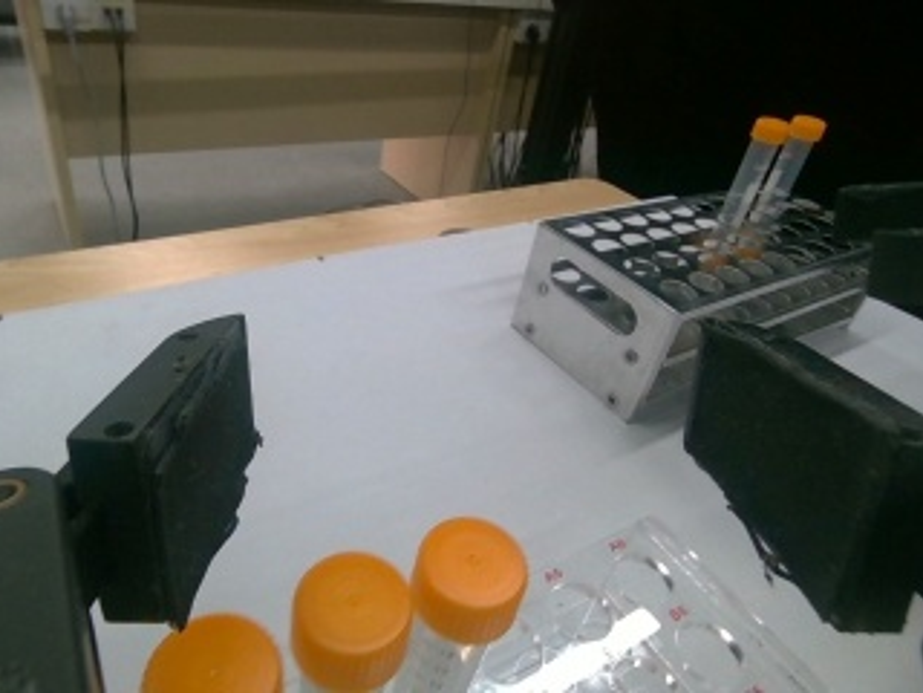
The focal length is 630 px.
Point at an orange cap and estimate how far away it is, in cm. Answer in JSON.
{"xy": [214, 656], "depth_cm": 9.5}
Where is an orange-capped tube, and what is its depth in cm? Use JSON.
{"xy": [353, 596], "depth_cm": 10.7}
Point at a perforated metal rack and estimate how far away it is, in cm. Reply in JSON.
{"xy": [621, 284], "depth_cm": 32.3}
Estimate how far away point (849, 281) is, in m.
0.406
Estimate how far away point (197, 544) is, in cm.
7.8
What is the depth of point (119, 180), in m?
2.060
